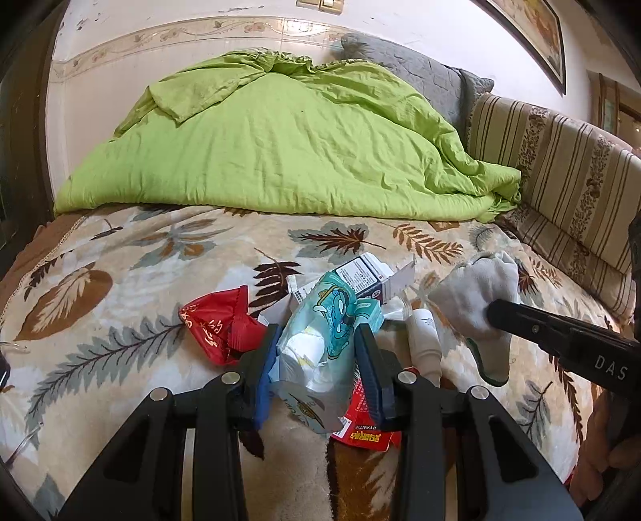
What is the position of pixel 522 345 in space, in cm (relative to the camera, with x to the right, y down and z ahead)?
(26.4, 10.2, 22.8)

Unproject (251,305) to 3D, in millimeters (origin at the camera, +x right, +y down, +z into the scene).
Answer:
(-68, 38, 240)

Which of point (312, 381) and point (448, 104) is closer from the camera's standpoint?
point (312, 381)

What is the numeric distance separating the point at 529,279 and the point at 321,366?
0.50m

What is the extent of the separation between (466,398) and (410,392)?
0.069 ft

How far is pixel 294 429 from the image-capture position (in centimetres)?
14.4

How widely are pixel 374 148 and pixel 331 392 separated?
0.59 meters

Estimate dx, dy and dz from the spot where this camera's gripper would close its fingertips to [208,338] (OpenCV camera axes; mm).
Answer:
(-81, 17, 31)

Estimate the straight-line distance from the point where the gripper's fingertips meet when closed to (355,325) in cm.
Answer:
2.1

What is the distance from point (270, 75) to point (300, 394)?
2.291 feet

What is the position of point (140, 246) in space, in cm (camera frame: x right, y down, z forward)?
(-26.0, -3.1, 29.0)

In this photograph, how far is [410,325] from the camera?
229mm

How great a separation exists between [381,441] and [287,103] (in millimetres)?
620

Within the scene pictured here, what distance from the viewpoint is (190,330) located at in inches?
6.13

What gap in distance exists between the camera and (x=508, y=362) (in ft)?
0.43

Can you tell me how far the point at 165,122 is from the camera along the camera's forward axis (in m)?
0.38

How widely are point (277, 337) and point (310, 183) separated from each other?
0.39 meters

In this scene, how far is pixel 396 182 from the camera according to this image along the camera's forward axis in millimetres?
553

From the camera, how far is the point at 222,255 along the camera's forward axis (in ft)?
0.88

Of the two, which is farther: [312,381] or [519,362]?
[519,362]

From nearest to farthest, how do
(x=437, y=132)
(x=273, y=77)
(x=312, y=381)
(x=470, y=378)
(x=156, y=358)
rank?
(x=312, y=381)
(x=156, y=358)
(x=470, y=378)
(x=273, y=77)
(x=437, y=132)

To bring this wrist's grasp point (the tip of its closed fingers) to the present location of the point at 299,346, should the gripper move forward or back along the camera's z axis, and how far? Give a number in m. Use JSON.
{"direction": "back", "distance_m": 0.027}

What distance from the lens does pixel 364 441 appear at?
136mm

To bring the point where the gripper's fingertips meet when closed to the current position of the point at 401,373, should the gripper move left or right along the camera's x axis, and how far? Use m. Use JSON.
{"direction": "right", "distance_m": 0.030}

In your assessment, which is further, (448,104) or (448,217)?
(448,104)

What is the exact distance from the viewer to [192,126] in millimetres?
391

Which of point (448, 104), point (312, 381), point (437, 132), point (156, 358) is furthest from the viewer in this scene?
point (448, 104)
